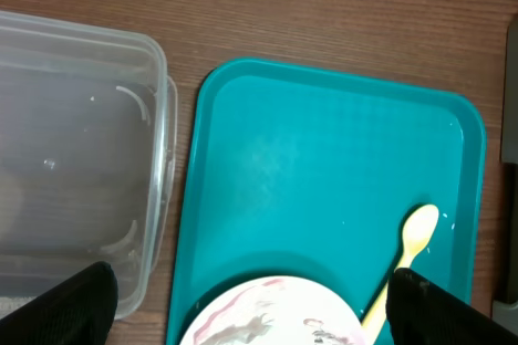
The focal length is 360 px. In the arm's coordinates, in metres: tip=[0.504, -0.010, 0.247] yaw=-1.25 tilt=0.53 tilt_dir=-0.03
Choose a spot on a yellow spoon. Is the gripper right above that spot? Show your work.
Yellow spoon: pixel (418, 229)
Spot straight below the gripper: (199, 199)
Offset right in the image ≈ 0.222 m
Offset up in the image ≈ -0.030 m
Image right, in the arm's axes = (cos(yaw), sin(yaw)) = (cos(-1.25), sin(-1.25)) = (0.315, -0.949)
Image up, in the arm's axes = (-sin(yaw), cos(yaw)) = (0.949, 0.315)
Move = offset right × image right + offset up × image up = 0.222 × (0.315, -0.949) + (-0.030) × (0.949, 0.315) = (0.041, -0.220) m
Target = tip + move = (0.504, -0.010) + (0.041, -0.220) = (0.545, -0.230) m
Distance to move = √(0.041² + (-0.220)²) = 0.224 m
Lined up (within 0.02 m)? 0.224 ≥ 0.02, so no
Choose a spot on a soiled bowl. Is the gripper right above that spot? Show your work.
Soiled bowl: pixel (280, 314)
Spot straight below the gripper: (199, 199)
Offset right in the image ≈ 0.073 m
Offset up in the image ≈ -0.102 m
Image right, in the arm's axes = (cos(yaw), sin(yaw)) = (cos(-1.25), sin(-1.25)) = (0.315, -0.949)
Image up, in the arm's axes = (-sin(yaw), cos(yaw)) = (0.949, 0.315)
Move = offset right × image right + offset up × image up = 0.073 × (0.315, -0.949) + (-0.102) × (0.949, 0.315) = (-0.074, -0.101) m
Target = tip + move = (0.504, -0.010) + (-0.074, -0.101) = (0.430, -0.111) m
Distance to move = √((-0.074)² + (-0.101)²) = 0.125 m
Lined up (within 0.02 m)? 0.125 ≥ 0.02, so no
